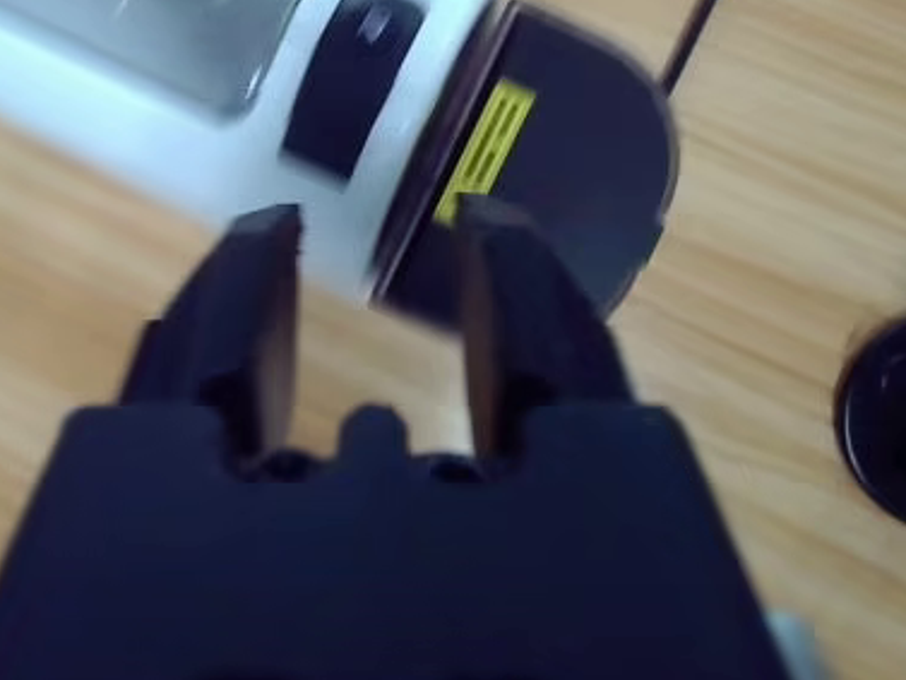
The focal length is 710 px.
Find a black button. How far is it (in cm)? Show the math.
Pixel: (356, 78)
Opposite edges: (311, 60), (387, 95)
Apparent size = sqrt((387 - 311)^2 + (95 - 60)^2) = 84 px
Actual size ≈ 2.0 cm
Distance = focal length * actual size / apparent size = 710 * 2.0 / 84 = 16.9 cm
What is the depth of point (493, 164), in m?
0.219
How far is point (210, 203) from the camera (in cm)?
19.6
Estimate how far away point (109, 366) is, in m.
0.401
